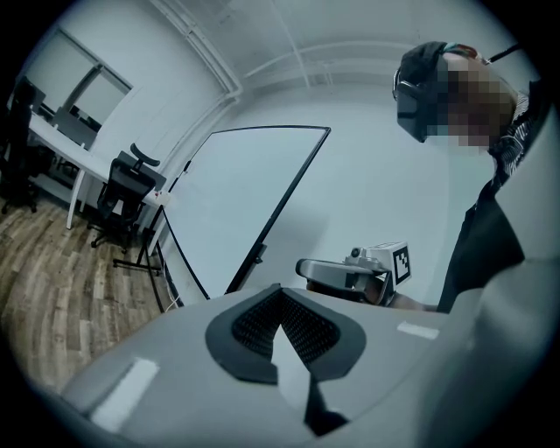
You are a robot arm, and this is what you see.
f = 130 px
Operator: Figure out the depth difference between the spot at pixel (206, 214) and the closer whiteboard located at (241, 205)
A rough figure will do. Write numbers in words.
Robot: Eight centimetres
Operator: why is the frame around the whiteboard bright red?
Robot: it isn't red, the whiteboard's frame is black.
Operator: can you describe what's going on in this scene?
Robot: it's a fisheye view of an office-like room, with dark gripper jaws in front holding something thin and pale. a person with a pixelated face and a dark headset is on the right, near a device with a square black and white marker. there's also a big board on a stand, and a desk with an office chair off to the left.
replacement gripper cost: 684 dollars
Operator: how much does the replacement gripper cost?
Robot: the replacement gripper costs 684 dollars.
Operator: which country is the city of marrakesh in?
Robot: marrakesh is in morocco.
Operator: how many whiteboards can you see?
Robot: there's one whiteboard.
